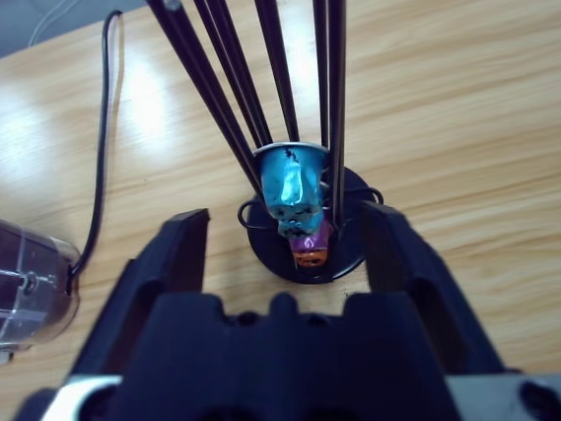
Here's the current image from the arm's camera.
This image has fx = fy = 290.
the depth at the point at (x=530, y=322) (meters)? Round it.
Seen from the camera, the point at (x=530, y=322) lies at a depth of 0.20 m.
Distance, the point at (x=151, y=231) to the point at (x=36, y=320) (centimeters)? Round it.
The vector from the point at (x=151, y=231) to the point at (x=36, y=320) has a length of 11 cm.
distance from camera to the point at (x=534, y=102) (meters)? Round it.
Along the camera's viewing axis, the point at (x=534, y=102) is 0.26 m out.
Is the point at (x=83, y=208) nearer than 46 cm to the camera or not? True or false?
True.
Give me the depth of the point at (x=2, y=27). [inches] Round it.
The point at (x=2, y=27) is at a depth of 75 in.
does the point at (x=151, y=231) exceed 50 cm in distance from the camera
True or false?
False.
